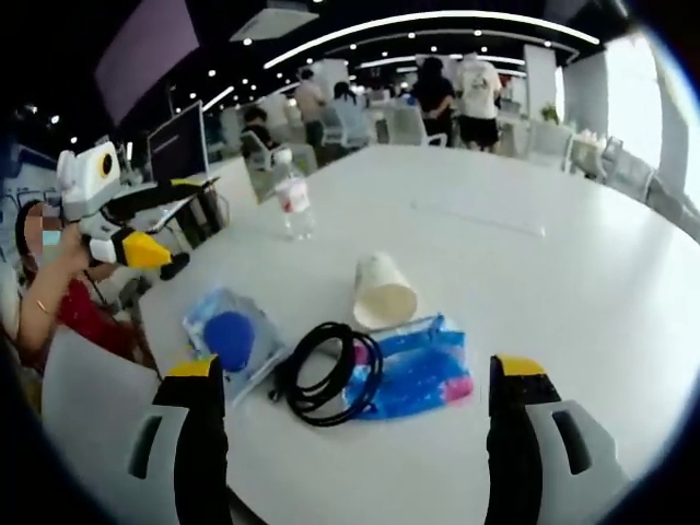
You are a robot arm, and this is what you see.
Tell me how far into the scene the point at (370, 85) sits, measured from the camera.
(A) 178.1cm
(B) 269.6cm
B
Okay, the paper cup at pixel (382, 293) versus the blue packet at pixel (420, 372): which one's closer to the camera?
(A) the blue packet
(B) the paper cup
A
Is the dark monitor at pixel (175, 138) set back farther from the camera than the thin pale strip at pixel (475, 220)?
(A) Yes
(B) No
A
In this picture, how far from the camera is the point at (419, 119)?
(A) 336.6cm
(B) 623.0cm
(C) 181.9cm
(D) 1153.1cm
C
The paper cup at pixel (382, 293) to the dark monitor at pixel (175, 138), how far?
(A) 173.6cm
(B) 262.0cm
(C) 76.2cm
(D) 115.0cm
C
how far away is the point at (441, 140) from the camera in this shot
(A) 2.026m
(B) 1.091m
A
